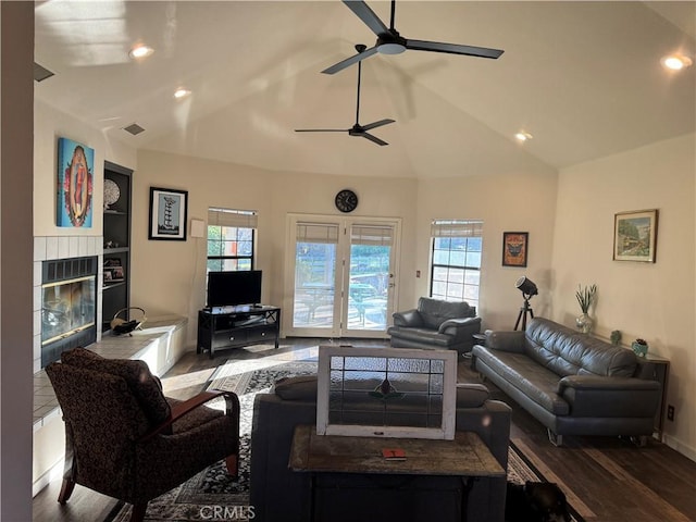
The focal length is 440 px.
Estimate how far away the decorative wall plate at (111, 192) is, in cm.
503.5
